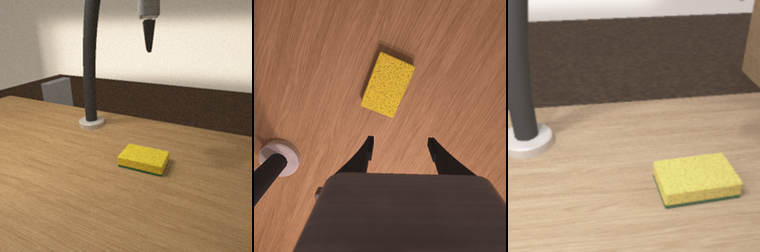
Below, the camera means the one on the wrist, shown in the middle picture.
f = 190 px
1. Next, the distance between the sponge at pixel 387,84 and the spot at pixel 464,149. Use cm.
About 25.6 cm.
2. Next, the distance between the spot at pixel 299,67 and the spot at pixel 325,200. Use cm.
About 38.8 cm.
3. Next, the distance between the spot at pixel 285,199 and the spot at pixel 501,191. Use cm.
About 58.2 cm.
